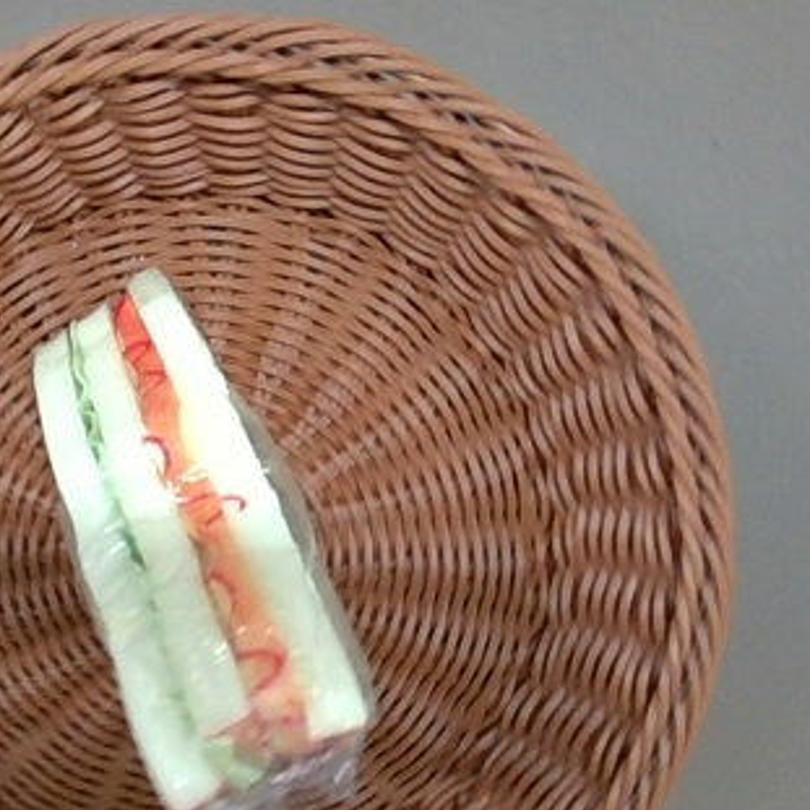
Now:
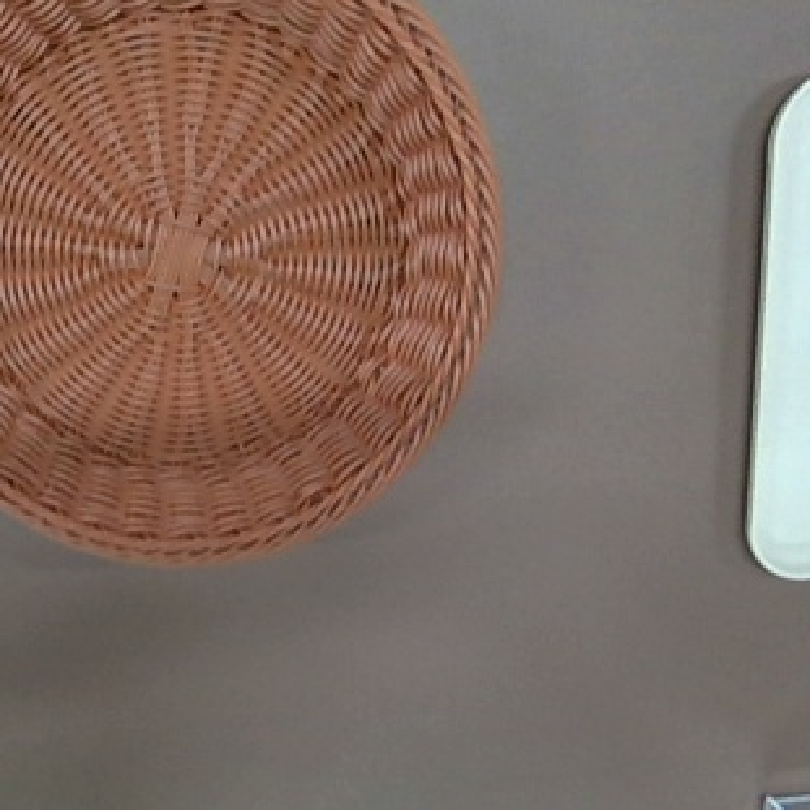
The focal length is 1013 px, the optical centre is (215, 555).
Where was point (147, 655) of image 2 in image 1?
out of view
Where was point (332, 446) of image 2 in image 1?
out of view
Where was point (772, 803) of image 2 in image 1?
out of view
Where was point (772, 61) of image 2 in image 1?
out of view
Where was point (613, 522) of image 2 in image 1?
out of view
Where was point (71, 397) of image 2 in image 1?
out of view
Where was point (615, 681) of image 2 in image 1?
out of view
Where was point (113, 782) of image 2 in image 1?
out of view
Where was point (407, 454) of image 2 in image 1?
out of view
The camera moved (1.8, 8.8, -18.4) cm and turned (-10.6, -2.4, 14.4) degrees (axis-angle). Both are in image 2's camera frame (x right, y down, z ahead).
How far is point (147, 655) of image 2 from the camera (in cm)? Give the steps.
Match in image 1: out of view, so can't triangulate
Depth ≈ 58.4 cm
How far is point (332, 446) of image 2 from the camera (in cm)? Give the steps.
Match in image 1: out of view, so can't triangulate
Depth ≈ 51.3 cm
